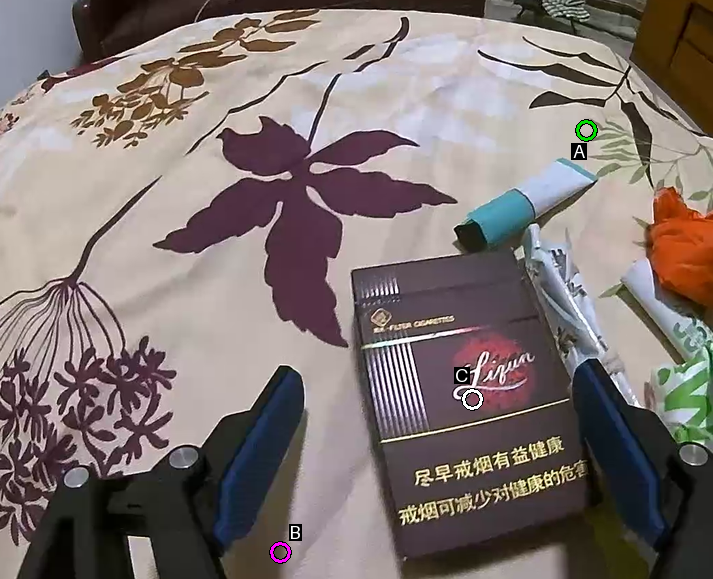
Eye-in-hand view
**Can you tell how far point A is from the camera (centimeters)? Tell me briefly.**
The camera is 20.3 cm from point A.

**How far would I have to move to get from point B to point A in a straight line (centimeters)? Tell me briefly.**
Around 25.1 cm.

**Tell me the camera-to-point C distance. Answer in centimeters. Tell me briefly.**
I'd estimate 10.5 cm.

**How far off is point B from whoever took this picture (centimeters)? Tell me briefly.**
Its depth is about 10.4 cm.

